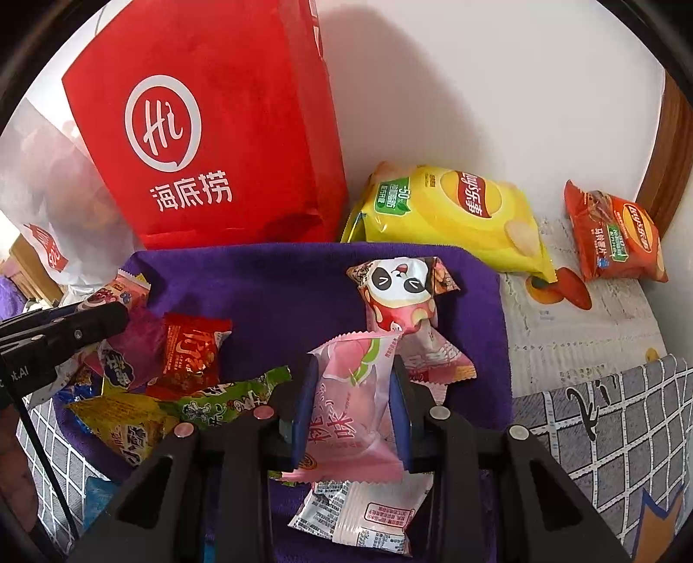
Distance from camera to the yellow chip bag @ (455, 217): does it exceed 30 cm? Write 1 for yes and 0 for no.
0
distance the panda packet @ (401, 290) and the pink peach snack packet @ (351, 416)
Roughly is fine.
About 7 cm.
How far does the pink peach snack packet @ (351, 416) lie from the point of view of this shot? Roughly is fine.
About 10 cm.
